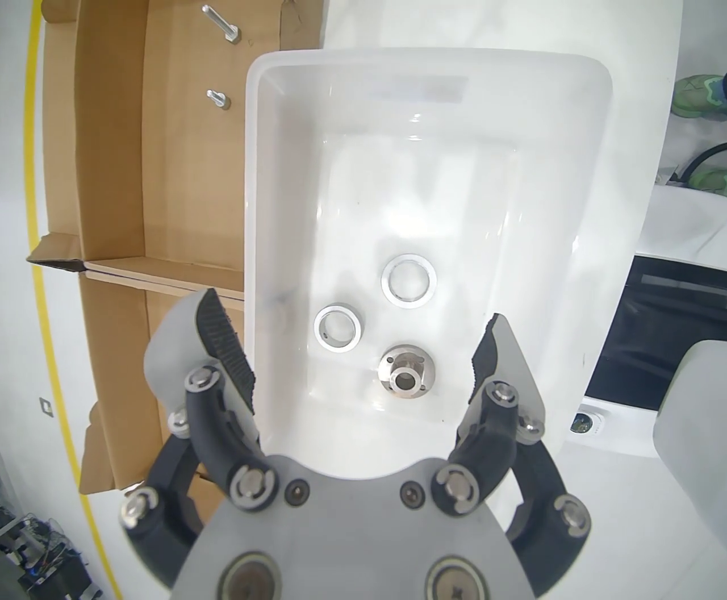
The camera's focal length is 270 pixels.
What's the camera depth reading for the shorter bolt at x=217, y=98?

24.4cm

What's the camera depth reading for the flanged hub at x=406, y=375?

26.7cm

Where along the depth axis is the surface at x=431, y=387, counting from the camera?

26.7cm

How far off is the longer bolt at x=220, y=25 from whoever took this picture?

22.2cm

